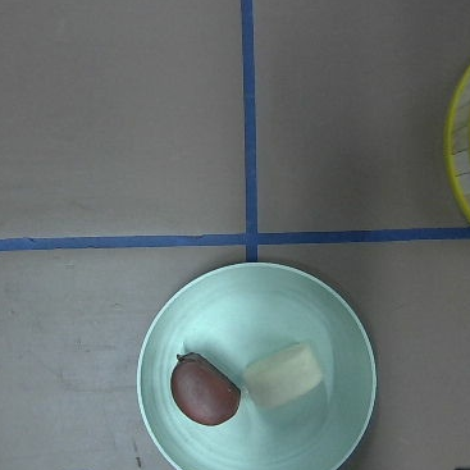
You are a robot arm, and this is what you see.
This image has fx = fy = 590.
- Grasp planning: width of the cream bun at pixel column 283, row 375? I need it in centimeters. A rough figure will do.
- That'd be about 4 cm.
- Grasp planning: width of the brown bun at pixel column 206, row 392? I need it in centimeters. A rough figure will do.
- That'd be about 6 cm.
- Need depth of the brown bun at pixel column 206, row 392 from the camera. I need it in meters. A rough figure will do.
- The brown bun at pixel column 206, row 392 sits about 0.48 m away.
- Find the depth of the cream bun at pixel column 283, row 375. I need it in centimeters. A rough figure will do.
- Around 48 cm.
